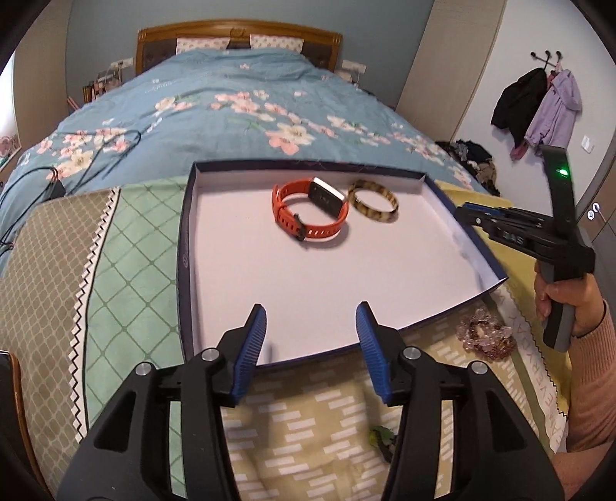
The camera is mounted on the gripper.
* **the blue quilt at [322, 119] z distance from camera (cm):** 72.3
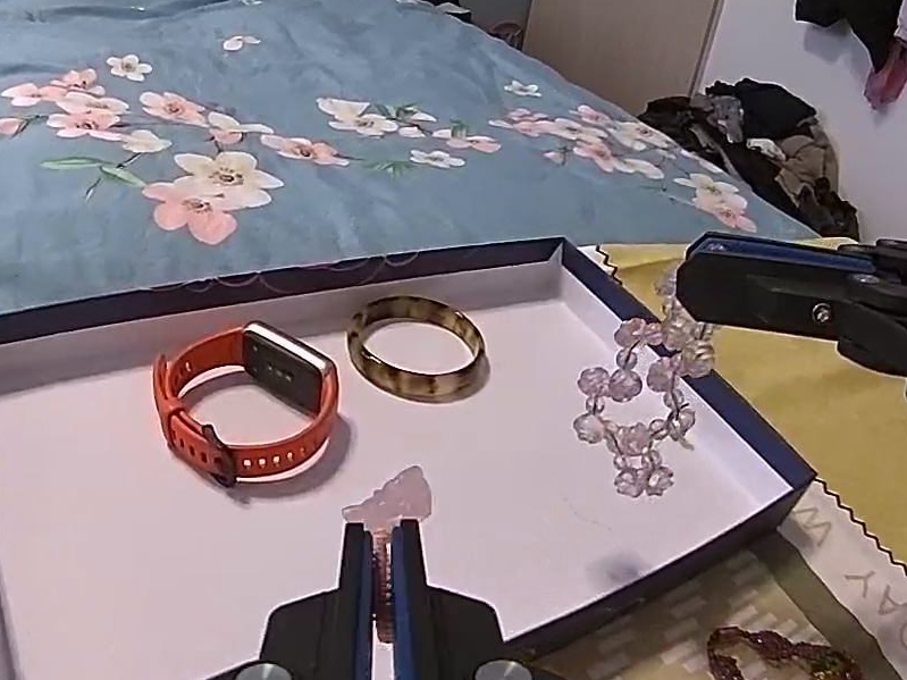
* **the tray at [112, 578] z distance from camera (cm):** 20.5
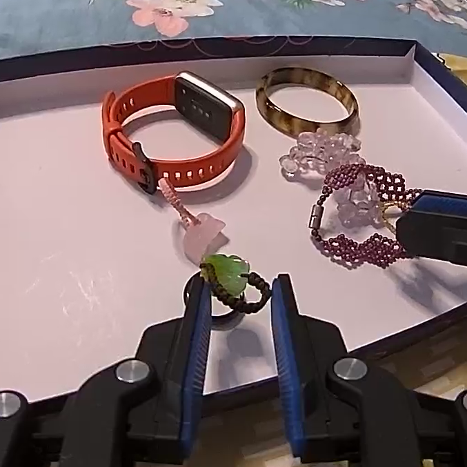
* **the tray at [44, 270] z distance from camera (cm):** 15.2
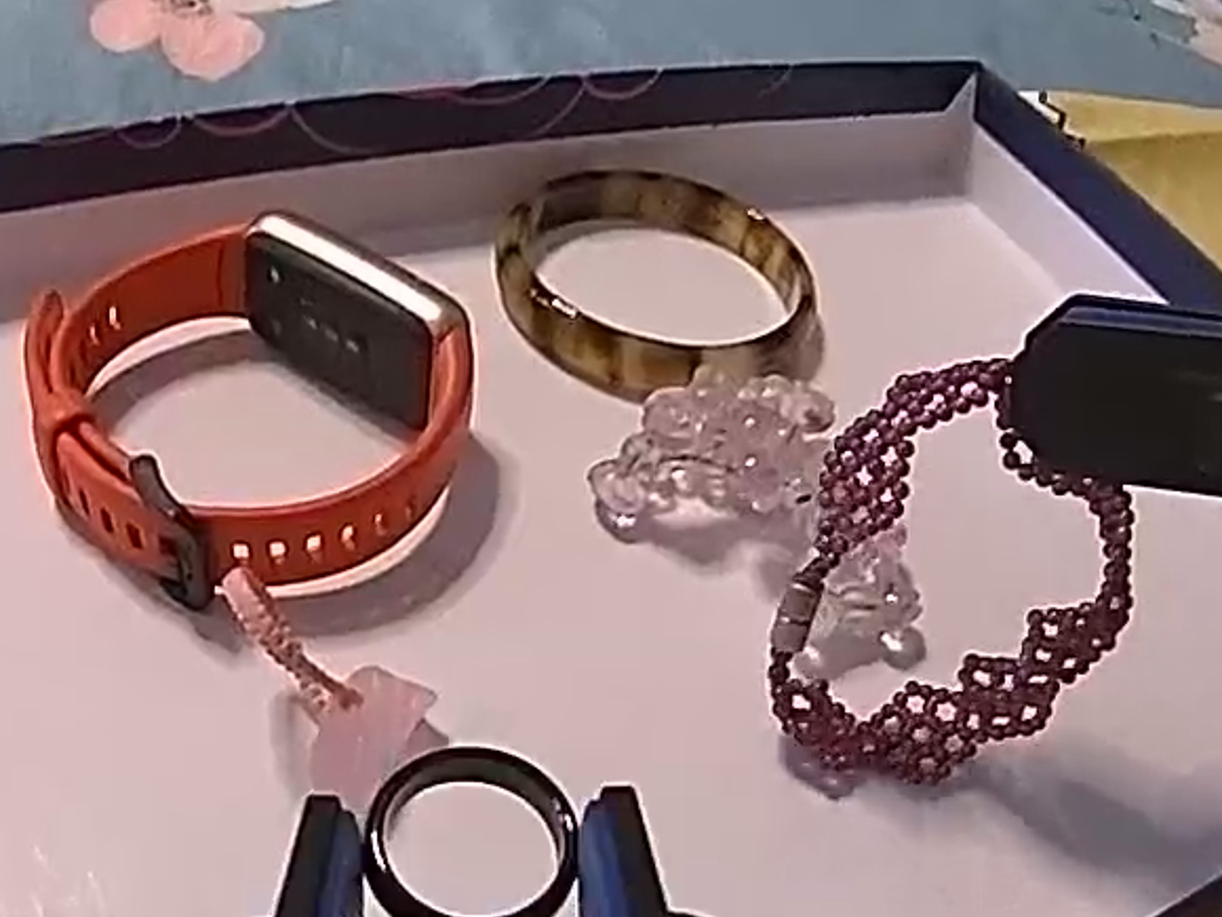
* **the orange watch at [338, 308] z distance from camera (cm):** 20.5
